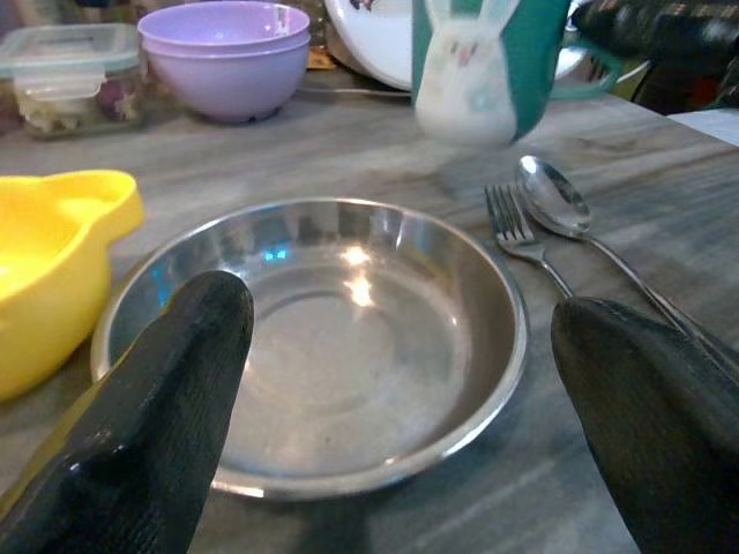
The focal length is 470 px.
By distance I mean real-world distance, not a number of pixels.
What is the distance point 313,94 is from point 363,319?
33.8 cm

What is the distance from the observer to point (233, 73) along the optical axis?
36.2 cm

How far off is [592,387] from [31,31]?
0.53 meters

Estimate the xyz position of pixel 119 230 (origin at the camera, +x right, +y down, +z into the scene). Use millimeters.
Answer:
(-102, -18, 186)

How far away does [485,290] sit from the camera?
7.84 inches

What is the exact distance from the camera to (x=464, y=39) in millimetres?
200

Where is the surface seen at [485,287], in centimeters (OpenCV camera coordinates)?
(4.7, 0.6, 20.0)

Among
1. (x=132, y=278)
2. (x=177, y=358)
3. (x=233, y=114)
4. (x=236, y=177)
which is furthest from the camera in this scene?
(x=233, y=114)

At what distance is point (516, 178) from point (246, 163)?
193 millimetres

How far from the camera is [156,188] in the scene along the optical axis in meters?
0.31

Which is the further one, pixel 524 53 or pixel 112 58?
pixel 112 58

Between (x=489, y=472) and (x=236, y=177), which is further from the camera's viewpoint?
(x=236, y=177)

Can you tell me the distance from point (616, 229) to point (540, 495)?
0.617 feet

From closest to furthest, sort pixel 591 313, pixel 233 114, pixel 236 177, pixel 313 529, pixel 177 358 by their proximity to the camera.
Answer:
1. pixel 177 358
2. pixel 591 313
3. pixel 313 529
4. pixel 236 177
5. pixel 233 114

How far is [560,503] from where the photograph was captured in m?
0.15

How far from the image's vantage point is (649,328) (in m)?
0.08

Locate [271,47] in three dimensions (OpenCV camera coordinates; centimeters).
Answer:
(-8.0, -17.6, 36.2)

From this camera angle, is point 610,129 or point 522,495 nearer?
point 522,495

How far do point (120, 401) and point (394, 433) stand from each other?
0.396 ft

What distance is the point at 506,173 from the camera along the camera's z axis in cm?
34.0

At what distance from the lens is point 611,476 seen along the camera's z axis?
0.08 m

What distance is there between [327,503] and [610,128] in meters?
0.41

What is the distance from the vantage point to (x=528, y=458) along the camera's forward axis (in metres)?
0.16
